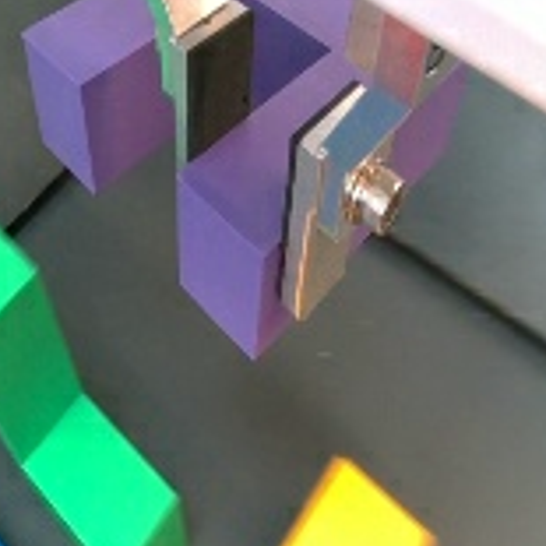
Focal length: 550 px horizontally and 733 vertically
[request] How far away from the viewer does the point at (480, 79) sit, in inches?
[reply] 11.1 in
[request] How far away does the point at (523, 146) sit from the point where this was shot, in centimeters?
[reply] 27.6 cm
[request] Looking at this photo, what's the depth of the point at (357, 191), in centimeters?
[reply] 12.0 cm
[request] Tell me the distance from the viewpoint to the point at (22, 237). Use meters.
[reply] 0.299 m
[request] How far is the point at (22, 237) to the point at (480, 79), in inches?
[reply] 9.7 in
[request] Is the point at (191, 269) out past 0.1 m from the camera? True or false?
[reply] true
